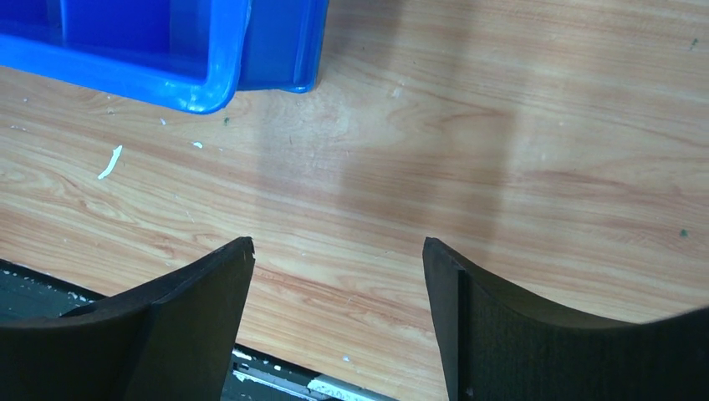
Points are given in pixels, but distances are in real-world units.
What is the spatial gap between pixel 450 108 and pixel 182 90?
0.118m

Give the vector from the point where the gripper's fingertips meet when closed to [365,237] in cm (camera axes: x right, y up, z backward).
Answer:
(1.4, -0.3, -5.5)

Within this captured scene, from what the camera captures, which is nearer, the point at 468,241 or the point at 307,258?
the point at 468,241

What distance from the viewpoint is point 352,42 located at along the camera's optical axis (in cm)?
17.5

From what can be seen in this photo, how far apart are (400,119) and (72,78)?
133mm

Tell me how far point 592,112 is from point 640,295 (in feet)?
0.311

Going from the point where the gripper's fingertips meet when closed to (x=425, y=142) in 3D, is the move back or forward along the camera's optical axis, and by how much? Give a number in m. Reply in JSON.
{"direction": "forward", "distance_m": 0.031}

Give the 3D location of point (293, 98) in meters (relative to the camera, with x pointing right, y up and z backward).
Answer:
(-0.031, 0.053, -0.191)

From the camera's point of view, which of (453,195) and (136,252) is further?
(136,252)

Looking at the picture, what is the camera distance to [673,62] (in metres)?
0.145

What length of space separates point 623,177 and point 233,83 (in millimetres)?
170

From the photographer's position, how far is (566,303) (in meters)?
0.186

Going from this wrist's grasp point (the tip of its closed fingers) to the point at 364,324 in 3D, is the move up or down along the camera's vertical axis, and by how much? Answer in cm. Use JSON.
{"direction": "down", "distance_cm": 5.8}

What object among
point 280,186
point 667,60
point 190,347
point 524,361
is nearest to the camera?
point 524,361

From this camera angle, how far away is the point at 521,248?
0.183 meters

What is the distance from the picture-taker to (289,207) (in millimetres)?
211

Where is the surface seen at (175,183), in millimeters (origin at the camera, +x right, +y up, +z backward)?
(-111, 10, -227)

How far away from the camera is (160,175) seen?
22.9 cm

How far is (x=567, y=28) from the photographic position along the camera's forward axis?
5.95 inches

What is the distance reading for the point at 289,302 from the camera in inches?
9.10

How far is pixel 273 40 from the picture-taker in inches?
5.27

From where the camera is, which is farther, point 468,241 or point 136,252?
point 136,252

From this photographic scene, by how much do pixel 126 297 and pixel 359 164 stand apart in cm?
12.8

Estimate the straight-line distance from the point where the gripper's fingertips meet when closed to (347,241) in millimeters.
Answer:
59

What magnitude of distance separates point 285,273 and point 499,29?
0.176 meters

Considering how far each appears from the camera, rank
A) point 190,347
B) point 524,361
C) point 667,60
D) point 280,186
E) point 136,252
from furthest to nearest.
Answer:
1. point 136,252
2. point 280,186
3. point 667,60
4. point 190,347
5. point 524,361

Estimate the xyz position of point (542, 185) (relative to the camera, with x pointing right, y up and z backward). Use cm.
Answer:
(9.2, 0.6, -17.2)
